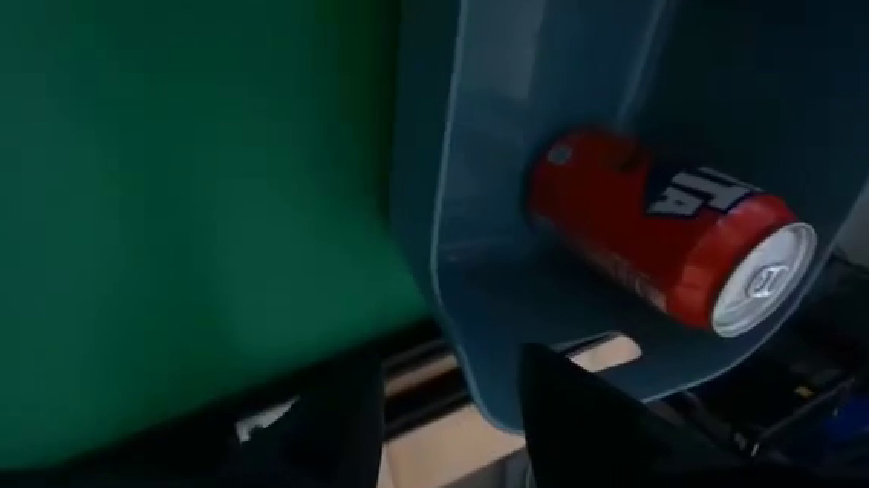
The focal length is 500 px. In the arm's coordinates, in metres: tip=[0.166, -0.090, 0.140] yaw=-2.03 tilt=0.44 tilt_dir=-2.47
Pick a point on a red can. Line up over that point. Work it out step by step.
Red can: at (699, 239)
Spot straight below the gripper: (291, 165)
Error right in the picture ≈ 0.138 m
Error up in the picture ≈ -0.015 m
Picture right, in the arm's axes = (cos(yaw), sin(yaw)) = (cos(-2.03), sin(-2.03)) = (-0.443, -0.896)
Picture up, in the arm's axes = (-sin(yaw), cos(yaw)) = (0.896, -0.443)
Move = error right × picture right + error up × picture up = 0.138 × (-0.443, -0.896) + (-0.015) × (0.896, -0.443) = (-0.075, -0.117) m
Target = tip + move = (0.166, -0.090) + (-0.075, -0.117) = (0.091, -0.207) m
Length of the move = √((-0.075)² + (-0.117)²) = 0.139 m
Lined up before moving (within 0.02 m)? 0.139 ≥ 0.02, so no
